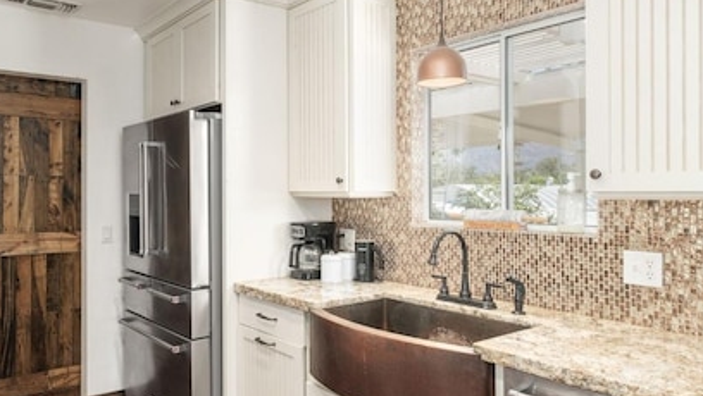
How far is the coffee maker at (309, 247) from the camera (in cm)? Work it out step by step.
Edge pixels: (312, 221), (312, 279)
Real size ≈ 32.1 cm
Apparent size = 279 - 221 = 58 px
Focal length ≈ 590 px
Depth = focal length · real size / apparent size = 590 · 32.1 / 58 = 326.5 cm
